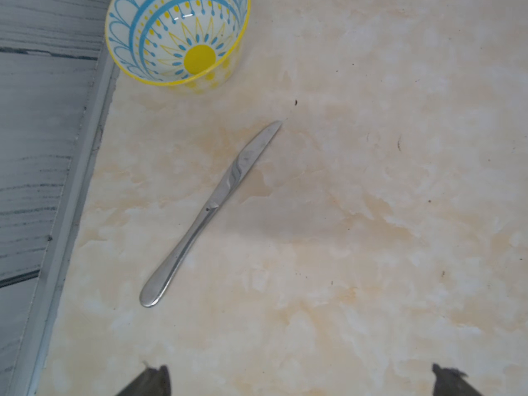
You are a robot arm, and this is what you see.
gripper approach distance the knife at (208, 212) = 15.1cm
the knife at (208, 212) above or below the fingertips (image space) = Above
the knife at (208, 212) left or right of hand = Left
